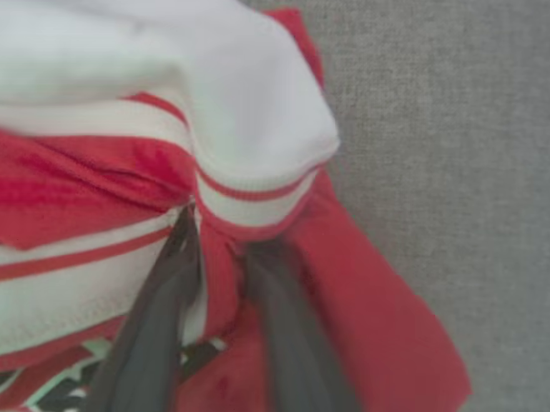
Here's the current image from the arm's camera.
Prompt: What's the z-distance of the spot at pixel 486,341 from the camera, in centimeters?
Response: 10.6 centimeters

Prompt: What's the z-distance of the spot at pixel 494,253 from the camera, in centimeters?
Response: 10.2 centimeters

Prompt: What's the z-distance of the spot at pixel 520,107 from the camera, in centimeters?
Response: 9.6 centimeters

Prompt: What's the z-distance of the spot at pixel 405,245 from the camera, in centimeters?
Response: 10.1 centimeters

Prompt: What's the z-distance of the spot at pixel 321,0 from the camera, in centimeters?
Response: 9.1 centimeters

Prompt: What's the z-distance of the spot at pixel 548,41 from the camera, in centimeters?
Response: 9.4 centimeters

